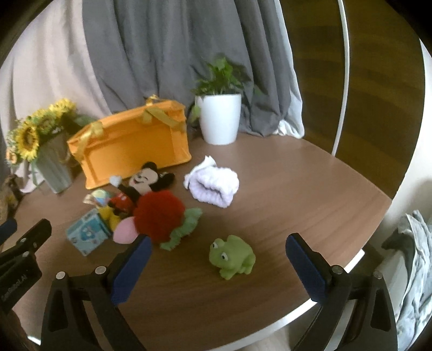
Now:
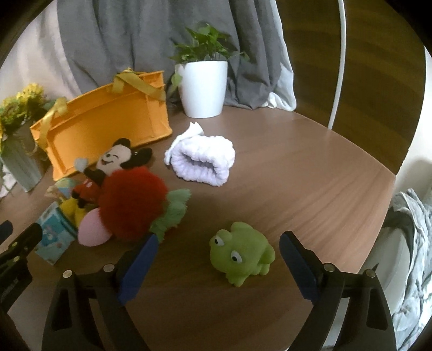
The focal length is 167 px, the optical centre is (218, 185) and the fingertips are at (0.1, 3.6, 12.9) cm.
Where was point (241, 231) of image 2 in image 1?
[232, 241]
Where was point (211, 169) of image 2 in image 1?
[219, 194]
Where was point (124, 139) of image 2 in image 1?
[151, 163]
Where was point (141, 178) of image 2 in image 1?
[165, 199]
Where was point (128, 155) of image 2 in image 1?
[155, 178]
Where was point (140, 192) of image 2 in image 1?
[166, 209]
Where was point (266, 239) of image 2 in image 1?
[250, 249]
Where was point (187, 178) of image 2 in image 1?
[200, 200]
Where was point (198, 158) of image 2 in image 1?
[209, 186]
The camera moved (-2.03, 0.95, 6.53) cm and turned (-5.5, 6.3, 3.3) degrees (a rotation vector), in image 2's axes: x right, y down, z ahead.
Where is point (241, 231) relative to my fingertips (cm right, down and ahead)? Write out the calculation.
Match in image 1: (232, 241)
Lens distortion: small
Corrected for the turn = (232, 241) rotated by (5.5, -6.3, -3.3) degrees = (216, 223)
Parallax in x = 216 − 241 = -25 px
Pixels from centre = 216 − 218 = -2 px
Depth = (focal length × move right − pixels from centre × move ahead) ÷ parallax = (167 × (-2.03) − (-2) × 6.53) ÷ (-25) = (-339.01 − (-13.06)) ÷ (-25) = -325.95 ÷ (-25) = 13.0 cm
Right of the camera = (x − centre x) × depth ÷ focal length = (241 − 218) × 13.0 ÷ 167 = 1.8 cm
Down from the camera = (y − centre y) × depth ÷ focal length = (231 − 185) × 13.0 ÷ 167 = 3.6 cm
Offset = (right, down, depth) − fingertips = (1.8, 3.6, 13.0) − (0.1, 3.6, 12.9) = (1.7, 0.0, 0.1) cm
Would the fingertips close on that exact spot? yes
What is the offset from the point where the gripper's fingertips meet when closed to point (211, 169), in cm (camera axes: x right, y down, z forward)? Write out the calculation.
Match in image 1: (219, 194)
Lens distortion: too large to triangulate
Estimated depth ≈ 21.1 cm
Right of the camera = (x − centre x) × depth ÷ focal length = (211 − 218) × 21.1 ÷ 167 = -0.9 cm
Down from the camera = (y − centre y) × depth ÷ focal length = (169 − 185) × 21.1 ÷ 167 = -2.0 cm
Offset = (right, down, depth) − fingertips = (-0.9, -2.0, 21.1) − (0.1, 3.6, 12.9) = (-1.0, -5.6, 8.2) cm
Would the fingertips close on that exact spot? no
